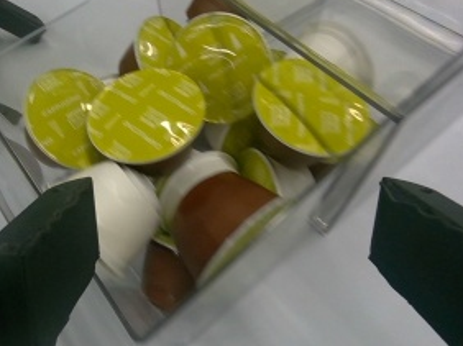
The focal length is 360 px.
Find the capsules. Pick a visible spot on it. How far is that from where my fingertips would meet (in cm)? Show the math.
Where the fingertips would meet: pixel (231, 195), depth ~ 11.2 cm
Capsules: pixel (148, 115), depth ~ 15.6 cm
Ahead = object depth - fingertip depth = 15.6 - 11.2 = 4.4 cm
Right of the fingertips ~ -3.3 cm
Down from the fingertips ~ -3.2 cm
Straight-line distance = sqrt(ahead**2 + right**2 + down**2) = sqrt(4.4**2 + (-3.3)**2 + (-3.2)**2) = 6.4 cm
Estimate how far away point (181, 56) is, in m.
0.178
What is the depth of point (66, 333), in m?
0.195
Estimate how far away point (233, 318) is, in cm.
19.3
